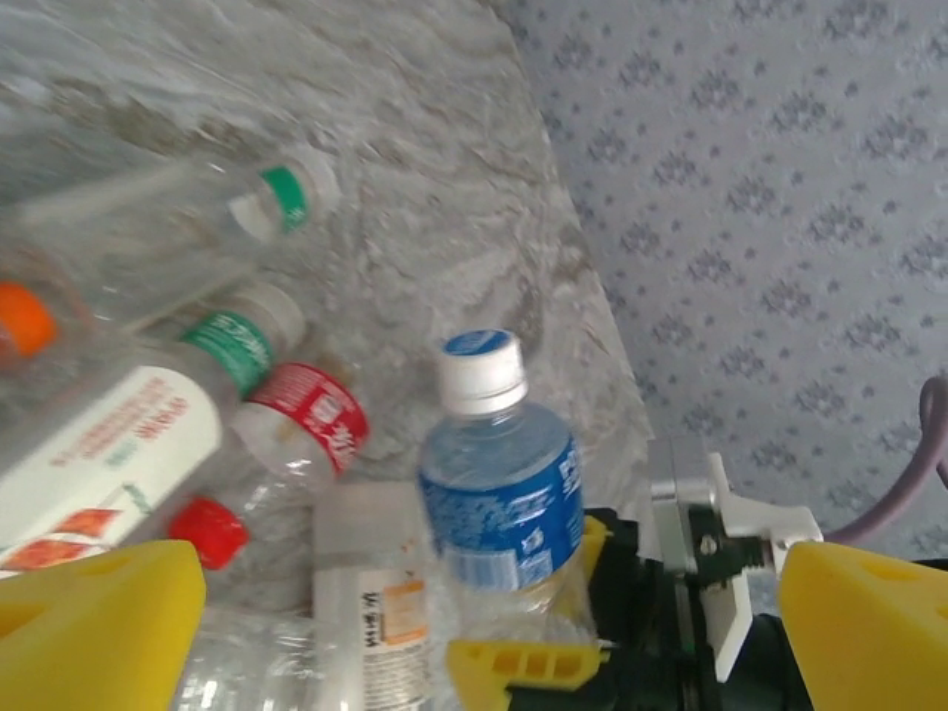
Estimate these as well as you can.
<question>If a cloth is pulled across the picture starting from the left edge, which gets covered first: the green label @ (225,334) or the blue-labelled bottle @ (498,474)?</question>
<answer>the green label</answer>
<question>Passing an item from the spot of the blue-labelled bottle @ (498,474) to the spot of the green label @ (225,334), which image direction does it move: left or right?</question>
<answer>left</answer>
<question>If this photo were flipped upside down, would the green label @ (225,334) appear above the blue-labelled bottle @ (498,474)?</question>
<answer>no</answer>
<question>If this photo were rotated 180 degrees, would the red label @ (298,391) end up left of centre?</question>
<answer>no</answer>
